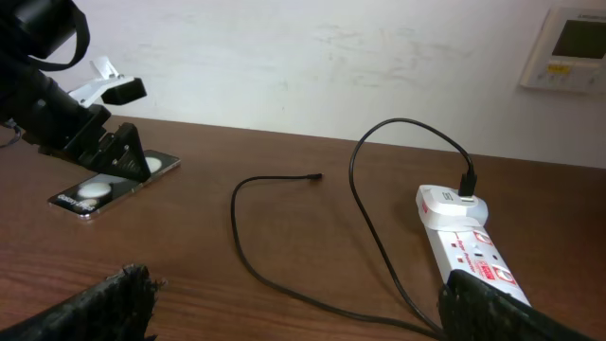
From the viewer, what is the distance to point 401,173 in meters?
0.520

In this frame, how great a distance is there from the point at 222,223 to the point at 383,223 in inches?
8.02

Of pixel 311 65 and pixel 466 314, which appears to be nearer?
pixel 466 314

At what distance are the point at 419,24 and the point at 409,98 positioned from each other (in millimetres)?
127

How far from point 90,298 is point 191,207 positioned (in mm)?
342

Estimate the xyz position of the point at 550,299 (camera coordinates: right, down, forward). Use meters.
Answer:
(0.253, 0.132, 0.308)

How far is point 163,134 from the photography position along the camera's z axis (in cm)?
59.3

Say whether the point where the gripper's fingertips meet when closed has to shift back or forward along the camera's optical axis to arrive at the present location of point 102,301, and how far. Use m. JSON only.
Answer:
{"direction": "back", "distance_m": 0.023}

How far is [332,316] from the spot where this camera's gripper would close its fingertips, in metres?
0.207

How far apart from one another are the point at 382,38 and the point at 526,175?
359 mm

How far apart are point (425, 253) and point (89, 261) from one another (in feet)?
1.191

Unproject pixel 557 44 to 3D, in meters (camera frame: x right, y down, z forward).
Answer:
(0.424, -0.205, 0.502)

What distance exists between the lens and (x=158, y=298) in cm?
27.9

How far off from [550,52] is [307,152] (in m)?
0.441

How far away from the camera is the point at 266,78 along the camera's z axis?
1.922 feet

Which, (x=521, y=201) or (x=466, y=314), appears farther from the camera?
(x=521, y=201)

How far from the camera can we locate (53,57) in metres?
0.593

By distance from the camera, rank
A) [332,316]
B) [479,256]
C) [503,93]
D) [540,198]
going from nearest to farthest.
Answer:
[332,316], [479,256], [540,198], [503,93]

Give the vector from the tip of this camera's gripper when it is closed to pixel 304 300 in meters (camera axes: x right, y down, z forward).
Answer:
(0.004, 0.088, 0.193)

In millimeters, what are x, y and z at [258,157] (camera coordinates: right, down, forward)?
(-73, -20, 533)

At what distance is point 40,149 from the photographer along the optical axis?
37.8cm

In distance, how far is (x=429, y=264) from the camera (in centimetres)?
33.8

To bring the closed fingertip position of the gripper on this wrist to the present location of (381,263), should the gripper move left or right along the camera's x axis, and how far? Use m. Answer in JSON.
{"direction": "right", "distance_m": 0.088}

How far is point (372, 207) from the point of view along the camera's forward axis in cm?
42.8

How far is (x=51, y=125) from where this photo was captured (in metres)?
0.315

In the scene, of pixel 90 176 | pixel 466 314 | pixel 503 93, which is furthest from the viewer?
pixel 503 93

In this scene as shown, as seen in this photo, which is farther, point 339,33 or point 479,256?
point 339,33
